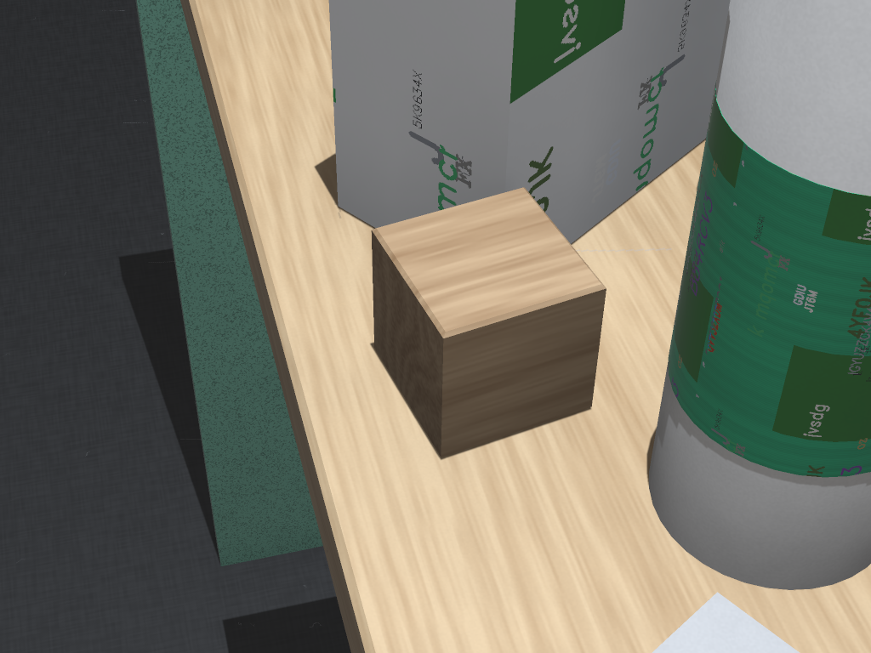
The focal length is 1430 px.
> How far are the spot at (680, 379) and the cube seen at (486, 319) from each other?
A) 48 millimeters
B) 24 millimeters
A) 48 millimeters
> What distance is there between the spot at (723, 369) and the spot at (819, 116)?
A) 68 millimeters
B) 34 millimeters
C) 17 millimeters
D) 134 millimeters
A) 68 millimeters
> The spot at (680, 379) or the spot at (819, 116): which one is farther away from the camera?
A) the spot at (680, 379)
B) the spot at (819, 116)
A) the spot at (680, 379)
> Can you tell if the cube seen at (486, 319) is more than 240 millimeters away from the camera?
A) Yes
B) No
A) Yes
